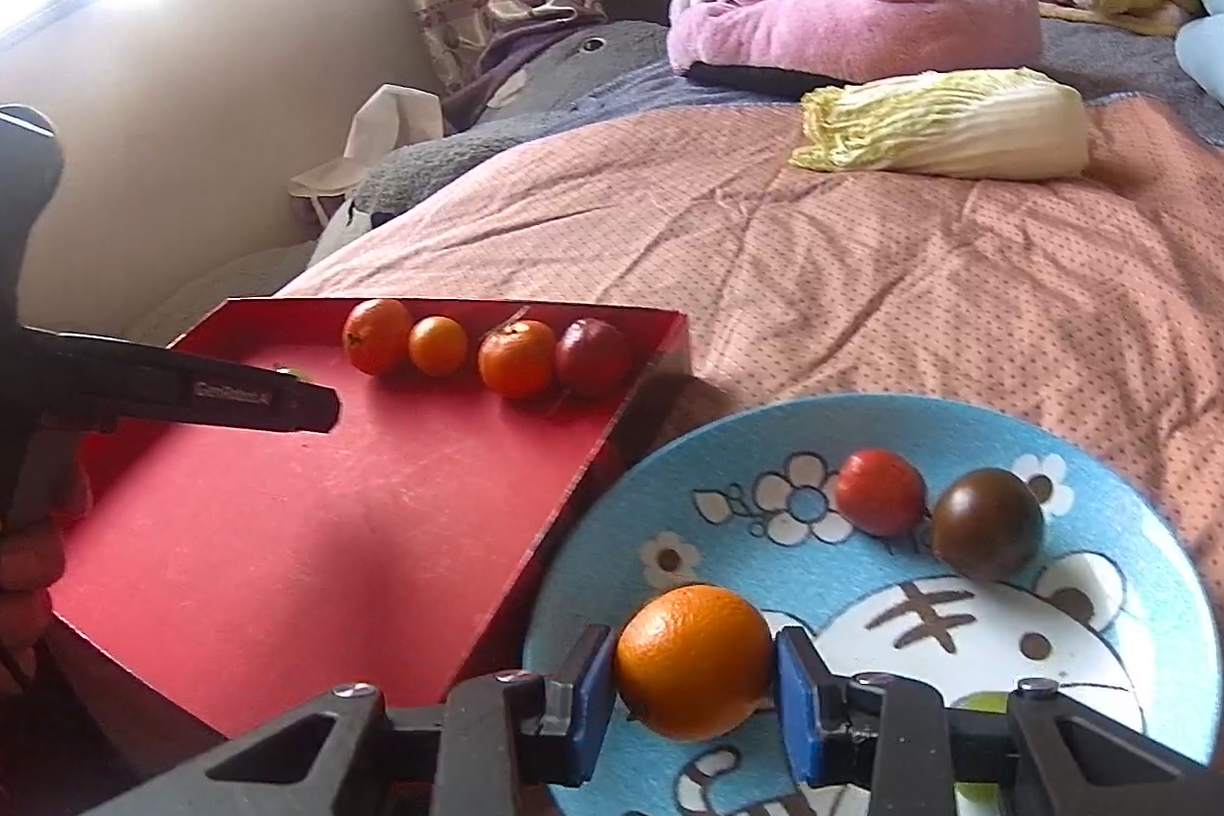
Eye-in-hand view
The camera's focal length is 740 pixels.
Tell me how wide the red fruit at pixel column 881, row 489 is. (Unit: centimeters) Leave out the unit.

3.3

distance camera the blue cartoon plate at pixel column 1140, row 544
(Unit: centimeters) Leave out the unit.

20.6

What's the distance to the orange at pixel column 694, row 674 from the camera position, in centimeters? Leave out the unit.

12.3

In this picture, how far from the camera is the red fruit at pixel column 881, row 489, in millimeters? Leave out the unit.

239

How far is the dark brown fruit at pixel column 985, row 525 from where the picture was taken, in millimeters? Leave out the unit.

216

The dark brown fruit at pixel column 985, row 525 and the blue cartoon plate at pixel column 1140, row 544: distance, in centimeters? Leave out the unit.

5.5

